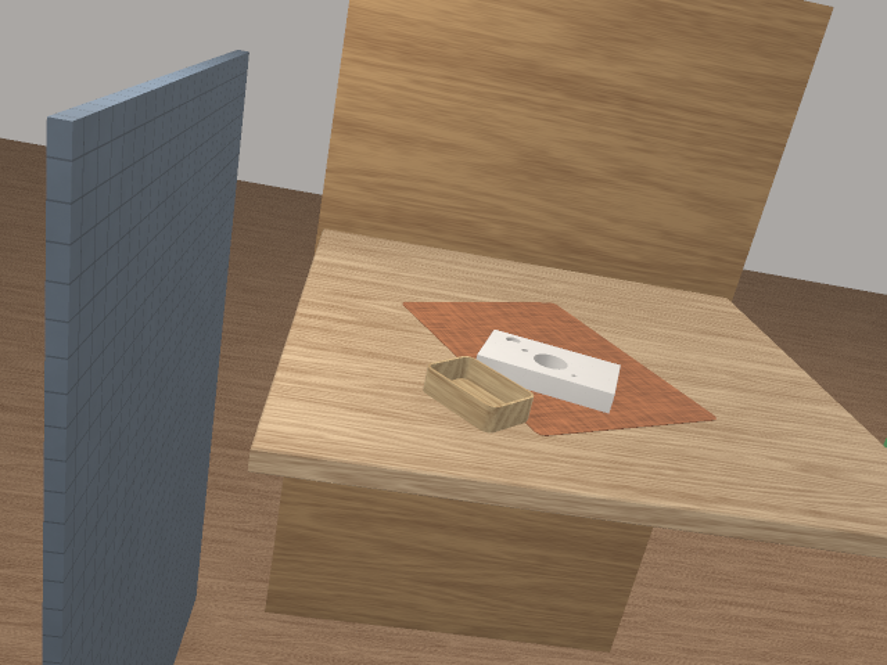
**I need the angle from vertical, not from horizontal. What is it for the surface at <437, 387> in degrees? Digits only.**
0

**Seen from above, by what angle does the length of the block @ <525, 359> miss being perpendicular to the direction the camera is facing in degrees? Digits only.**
16

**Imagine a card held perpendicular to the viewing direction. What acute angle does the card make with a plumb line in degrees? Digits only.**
22

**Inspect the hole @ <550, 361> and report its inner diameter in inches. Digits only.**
2

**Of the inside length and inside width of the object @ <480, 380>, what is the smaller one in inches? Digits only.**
3

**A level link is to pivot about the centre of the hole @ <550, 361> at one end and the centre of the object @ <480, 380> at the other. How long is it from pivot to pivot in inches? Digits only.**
6

